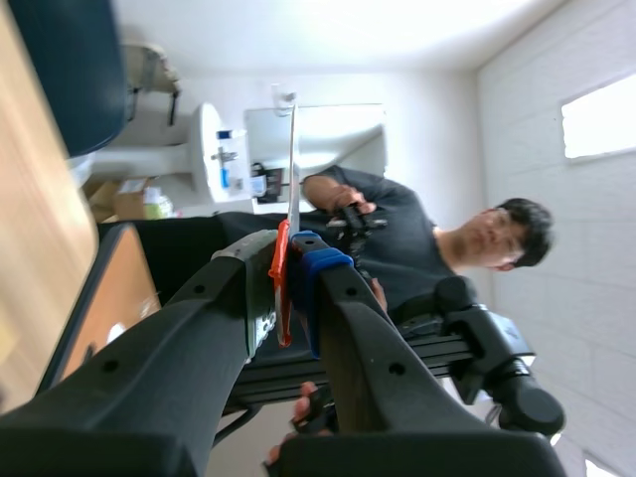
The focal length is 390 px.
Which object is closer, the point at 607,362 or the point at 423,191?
the point at 607,362

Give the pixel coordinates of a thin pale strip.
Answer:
[292, 169]

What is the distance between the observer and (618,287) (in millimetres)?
1812

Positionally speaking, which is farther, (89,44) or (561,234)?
(561,234)

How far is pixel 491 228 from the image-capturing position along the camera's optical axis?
3.117 feet

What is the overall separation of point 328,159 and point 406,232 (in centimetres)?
242.7

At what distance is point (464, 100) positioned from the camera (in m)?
2.74

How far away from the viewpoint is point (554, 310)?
2233 mm

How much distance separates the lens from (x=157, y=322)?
7.2cm

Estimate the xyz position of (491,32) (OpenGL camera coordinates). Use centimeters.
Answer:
(96.8, 117.9, -222.0)

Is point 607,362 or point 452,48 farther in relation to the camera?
point 452,48

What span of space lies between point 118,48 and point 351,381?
1.874 feet

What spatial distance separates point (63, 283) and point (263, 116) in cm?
240.5

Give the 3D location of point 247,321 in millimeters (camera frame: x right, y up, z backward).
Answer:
(-19, -22, -99)

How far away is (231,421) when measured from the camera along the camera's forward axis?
787 mm

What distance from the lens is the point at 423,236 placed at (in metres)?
1.02

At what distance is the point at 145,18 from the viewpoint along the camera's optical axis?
1.84 m

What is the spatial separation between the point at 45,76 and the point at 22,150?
0.11 meters
